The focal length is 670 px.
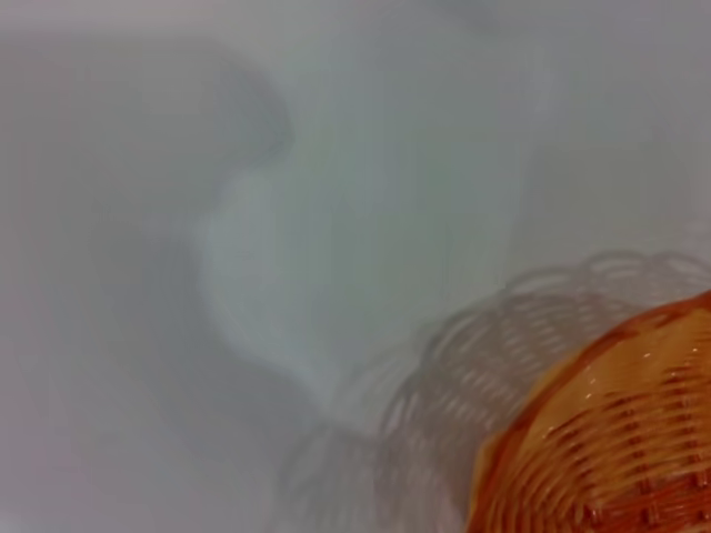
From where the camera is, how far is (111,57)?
194 mm

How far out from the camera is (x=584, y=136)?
0.782 feet

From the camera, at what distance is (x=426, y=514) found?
0.22 meters

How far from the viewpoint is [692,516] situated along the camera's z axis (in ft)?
0.72

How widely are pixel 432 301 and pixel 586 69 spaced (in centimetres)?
10.0

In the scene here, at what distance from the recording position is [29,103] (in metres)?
0.19

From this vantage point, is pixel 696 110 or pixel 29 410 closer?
pixel 29 410

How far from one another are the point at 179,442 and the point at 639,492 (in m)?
0.14

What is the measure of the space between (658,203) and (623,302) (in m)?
0.04

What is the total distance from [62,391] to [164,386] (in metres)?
0.03

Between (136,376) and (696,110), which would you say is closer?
(136,376)

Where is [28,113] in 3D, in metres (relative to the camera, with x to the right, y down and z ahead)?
(-0.088, -0.043, 0.188)

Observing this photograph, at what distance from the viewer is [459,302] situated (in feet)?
0.73

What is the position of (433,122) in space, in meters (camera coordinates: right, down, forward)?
(0.028, -0.048, 0.222)

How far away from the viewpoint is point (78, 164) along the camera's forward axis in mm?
191

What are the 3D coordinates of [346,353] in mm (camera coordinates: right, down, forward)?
(-1, 26, 211)

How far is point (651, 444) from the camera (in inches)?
8.69

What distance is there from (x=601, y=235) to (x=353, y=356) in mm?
99

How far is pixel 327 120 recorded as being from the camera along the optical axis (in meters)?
0.21

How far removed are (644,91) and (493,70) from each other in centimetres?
6.0

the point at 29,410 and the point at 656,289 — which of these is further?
the point at 656,289
